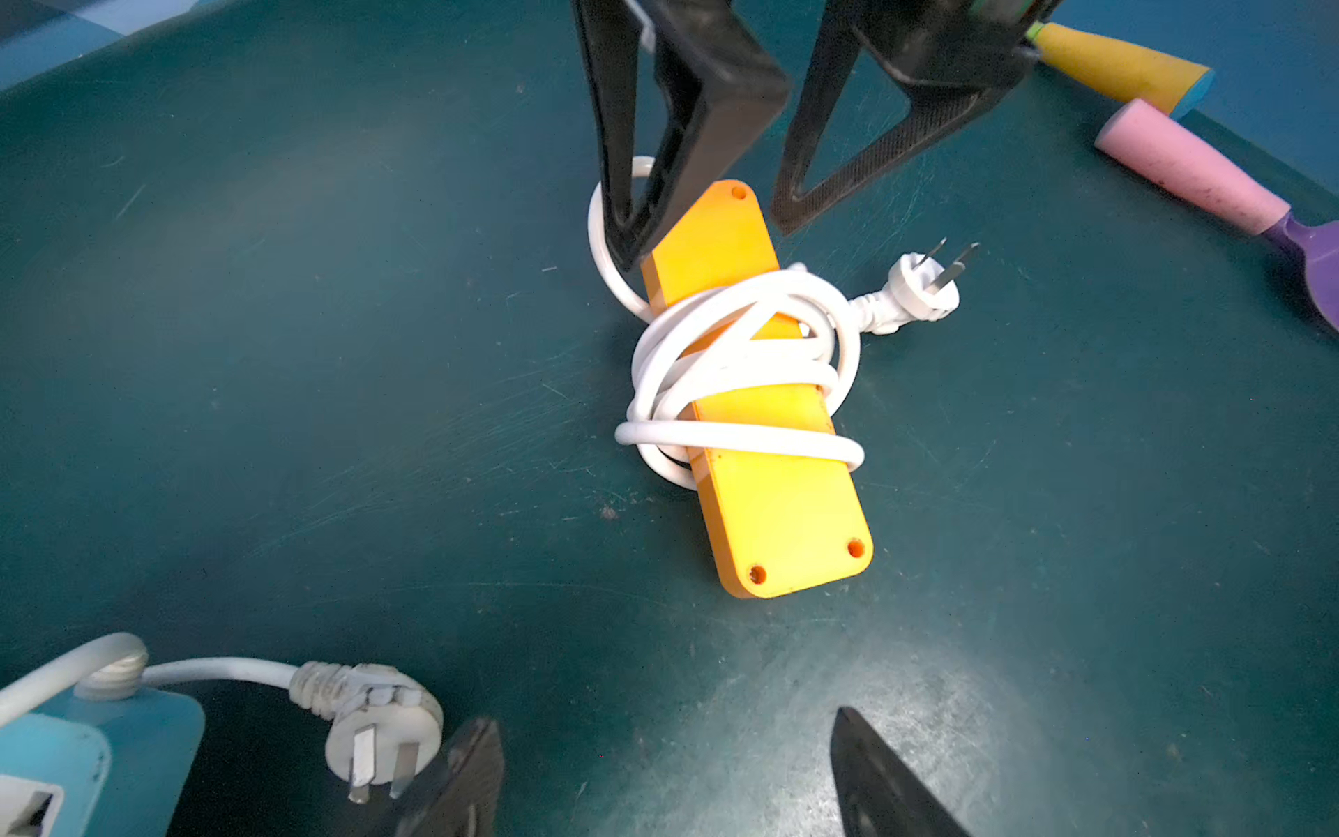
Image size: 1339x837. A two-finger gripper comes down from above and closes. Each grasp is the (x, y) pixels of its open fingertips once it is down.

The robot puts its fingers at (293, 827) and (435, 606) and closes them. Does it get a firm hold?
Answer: Yes

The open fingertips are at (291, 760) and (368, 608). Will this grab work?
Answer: Yes

